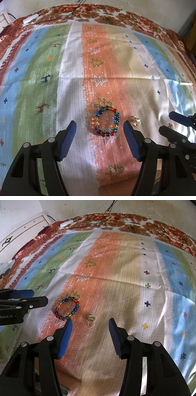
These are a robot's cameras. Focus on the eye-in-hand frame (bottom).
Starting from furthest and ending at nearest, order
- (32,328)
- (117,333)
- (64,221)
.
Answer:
(64,221)
(32,328)
(117,333)

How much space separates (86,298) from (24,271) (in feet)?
1.300

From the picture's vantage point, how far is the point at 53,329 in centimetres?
19.4

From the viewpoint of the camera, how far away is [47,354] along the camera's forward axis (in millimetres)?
53

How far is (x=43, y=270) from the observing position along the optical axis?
323mm

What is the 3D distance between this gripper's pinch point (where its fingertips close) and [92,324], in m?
0.070

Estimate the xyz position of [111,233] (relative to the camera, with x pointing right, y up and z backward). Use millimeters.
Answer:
(86, 384, -450)

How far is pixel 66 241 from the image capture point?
1.497 feet

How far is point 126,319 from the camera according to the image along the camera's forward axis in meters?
0.193

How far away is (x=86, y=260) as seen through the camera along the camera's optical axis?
321 mm

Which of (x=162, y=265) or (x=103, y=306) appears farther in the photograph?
(x=162, y=265)

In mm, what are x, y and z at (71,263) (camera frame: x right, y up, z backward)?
(-98, 129, -320)

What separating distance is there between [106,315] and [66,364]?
5.53 inches

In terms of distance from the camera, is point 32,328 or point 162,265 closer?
point 32,328

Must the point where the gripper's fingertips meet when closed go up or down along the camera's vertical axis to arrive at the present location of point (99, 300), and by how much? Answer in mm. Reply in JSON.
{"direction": "up", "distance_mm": 32}

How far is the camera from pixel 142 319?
0.187m

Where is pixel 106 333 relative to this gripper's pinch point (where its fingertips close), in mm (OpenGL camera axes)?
(25, -36, -53)

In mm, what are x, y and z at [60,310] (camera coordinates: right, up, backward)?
(-95, -32, -219)

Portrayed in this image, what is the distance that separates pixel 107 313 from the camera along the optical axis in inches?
8.09

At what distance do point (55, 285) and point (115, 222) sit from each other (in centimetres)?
69.7

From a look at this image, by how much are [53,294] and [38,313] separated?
0.230 ft

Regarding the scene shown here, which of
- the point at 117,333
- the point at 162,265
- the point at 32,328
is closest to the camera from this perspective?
the point at 117,333

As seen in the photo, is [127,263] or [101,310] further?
[127,263]

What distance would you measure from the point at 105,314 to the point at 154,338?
0.126m

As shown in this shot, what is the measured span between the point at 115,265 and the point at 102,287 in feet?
0.319

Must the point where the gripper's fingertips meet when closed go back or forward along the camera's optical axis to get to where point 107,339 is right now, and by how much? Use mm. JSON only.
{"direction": "forward", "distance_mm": 45}

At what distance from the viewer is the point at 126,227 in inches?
19.81
